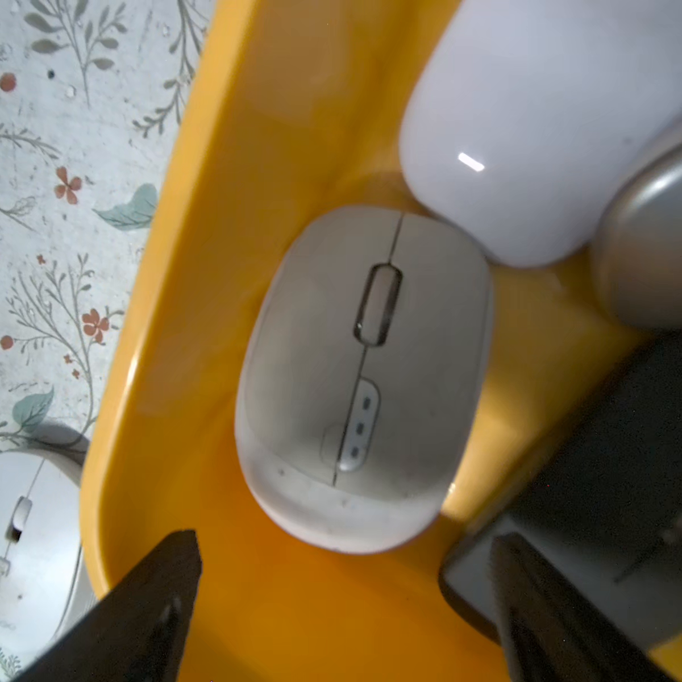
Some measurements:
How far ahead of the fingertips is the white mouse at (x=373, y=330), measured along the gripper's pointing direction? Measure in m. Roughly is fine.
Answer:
0.02 metres along the approach axis.
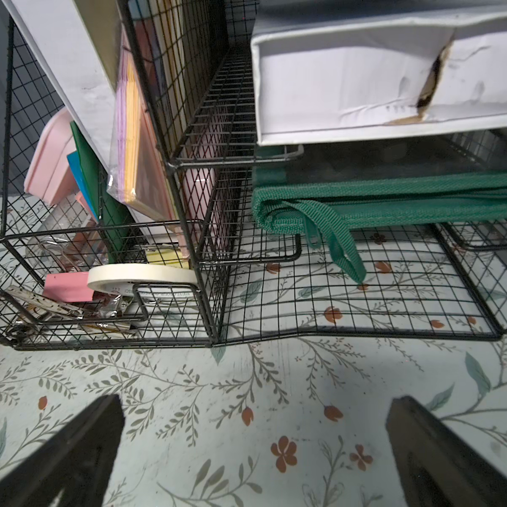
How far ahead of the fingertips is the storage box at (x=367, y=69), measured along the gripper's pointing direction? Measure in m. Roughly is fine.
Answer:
0.08 metres along the approach axis.
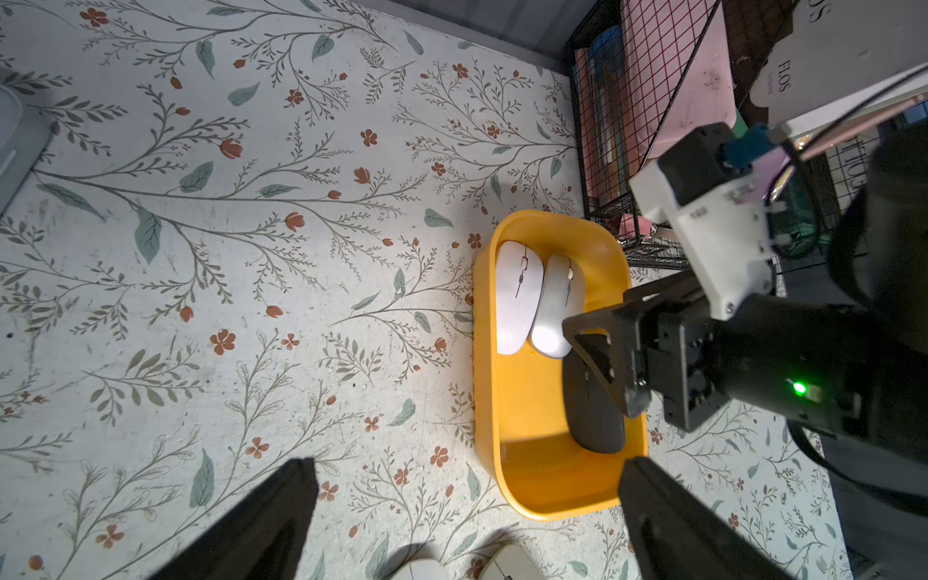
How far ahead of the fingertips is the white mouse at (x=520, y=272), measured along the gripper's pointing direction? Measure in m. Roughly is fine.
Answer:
0.22 metres along the approach axis.
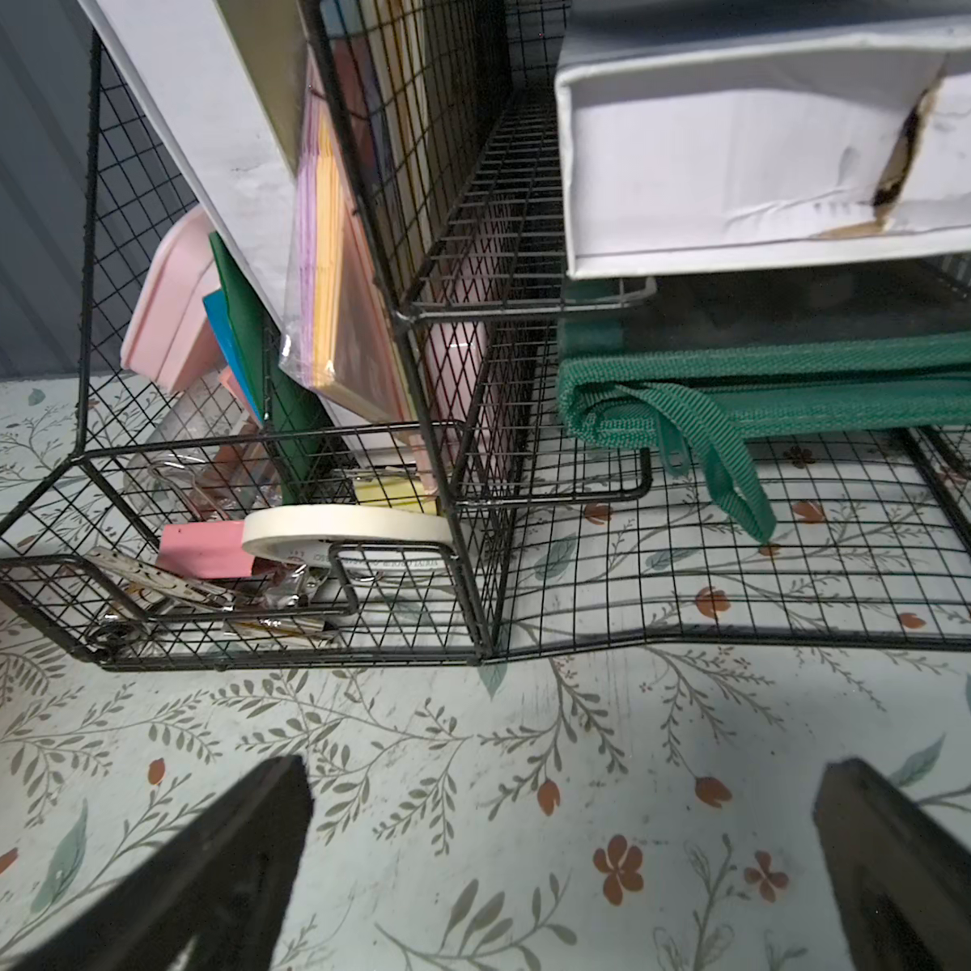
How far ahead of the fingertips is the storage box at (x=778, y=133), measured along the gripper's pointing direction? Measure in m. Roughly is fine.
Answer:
0.08 metres along the approach axis.
